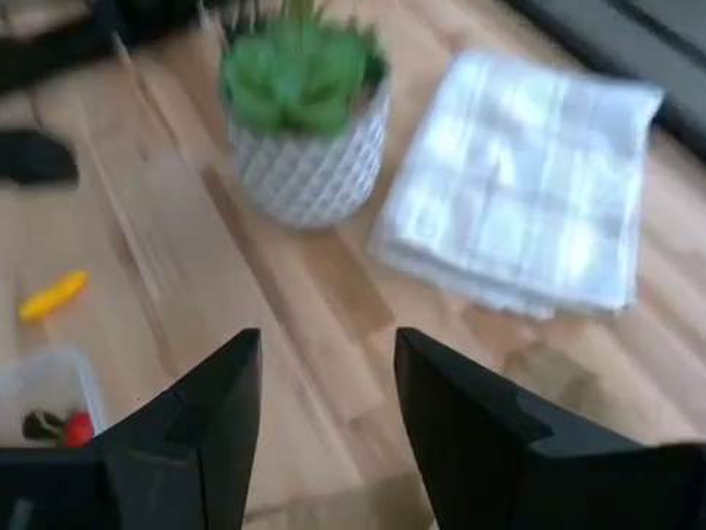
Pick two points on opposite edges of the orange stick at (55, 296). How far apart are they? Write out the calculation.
True size ≈ 6.3 cm
Endpoints: (22, 317), (87, 277)
Apparent size = sqrt((87 - 22)^2 + (317 - 277)^2) = 76 px
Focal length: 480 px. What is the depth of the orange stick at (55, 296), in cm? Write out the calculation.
Distance = focal length * true size / apparent size = 480 * 6.3 / 76 = 39.8 cm
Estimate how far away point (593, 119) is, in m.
0.44
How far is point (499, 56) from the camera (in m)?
0.52
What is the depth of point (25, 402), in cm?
38.8
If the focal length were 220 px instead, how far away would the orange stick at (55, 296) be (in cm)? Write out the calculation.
Distance = focal length * true size / apparent size = 220 * 6.3 / 76 = 18.2 cm
